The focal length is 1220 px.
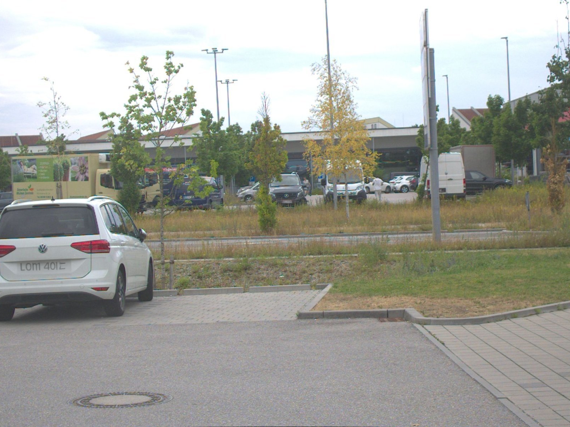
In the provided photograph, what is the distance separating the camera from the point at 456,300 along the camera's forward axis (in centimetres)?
1604

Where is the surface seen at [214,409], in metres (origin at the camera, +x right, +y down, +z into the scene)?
(-0.50, 1.39, 8.69)

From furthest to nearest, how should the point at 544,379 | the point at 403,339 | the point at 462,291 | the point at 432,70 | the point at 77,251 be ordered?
the point at 432,70
the point at 462,291
the point at 77,251
the point at 403,339
the point at 544,379

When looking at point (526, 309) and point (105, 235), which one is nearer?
point (526, 309)

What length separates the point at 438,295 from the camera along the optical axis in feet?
54.6

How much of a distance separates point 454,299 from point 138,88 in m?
10.6

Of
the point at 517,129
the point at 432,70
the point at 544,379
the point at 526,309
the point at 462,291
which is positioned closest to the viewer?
the point at 544,379

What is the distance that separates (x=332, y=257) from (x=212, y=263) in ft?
9.21

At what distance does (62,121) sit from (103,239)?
39793 mm

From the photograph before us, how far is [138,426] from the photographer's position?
26.4 ft

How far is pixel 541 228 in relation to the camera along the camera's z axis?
39.0m

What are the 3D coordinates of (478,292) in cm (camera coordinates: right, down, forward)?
(266, 108, 1678)

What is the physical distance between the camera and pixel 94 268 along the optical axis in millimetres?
15923

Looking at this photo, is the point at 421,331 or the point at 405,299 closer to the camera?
the point at 421,331

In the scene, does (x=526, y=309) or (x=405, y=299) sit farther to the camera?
(x=405, y=299)

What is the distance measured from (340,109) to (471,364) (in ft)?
141

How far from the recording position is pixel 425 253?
27918 mm

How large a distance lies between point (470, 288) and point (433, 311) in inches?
108

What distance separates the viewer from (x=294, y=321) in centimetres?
1494

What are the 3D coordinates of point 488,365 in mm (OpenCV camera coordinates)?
(1790, 1327, 10754)

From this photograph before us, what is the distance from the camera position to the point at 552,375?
1005 centimetres

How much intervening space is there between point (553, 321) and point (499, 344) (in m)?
1.95

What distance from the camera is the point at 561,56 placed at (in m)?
24.3
